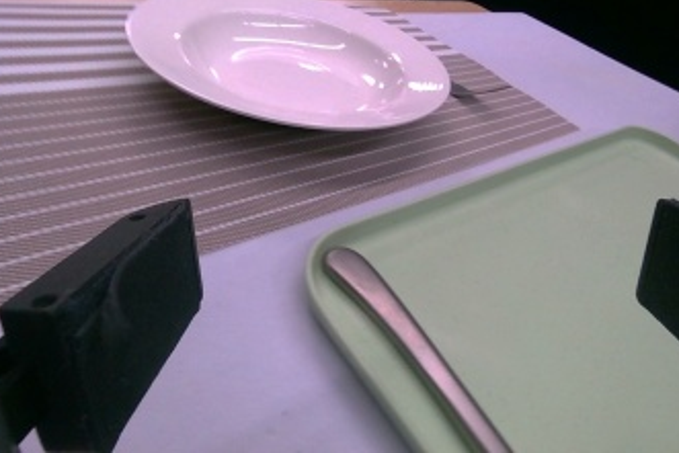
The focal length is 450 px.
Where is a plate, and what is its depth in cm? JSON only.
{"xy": [273, 52], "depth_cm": 34.4}
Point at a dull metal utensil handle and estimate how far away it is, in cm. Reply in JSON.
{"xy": [351, 271], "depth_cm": 19.4}
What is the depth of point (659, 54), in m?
1.04
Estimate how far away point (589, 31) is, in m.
1.18
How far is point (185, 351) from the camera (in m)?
0.16
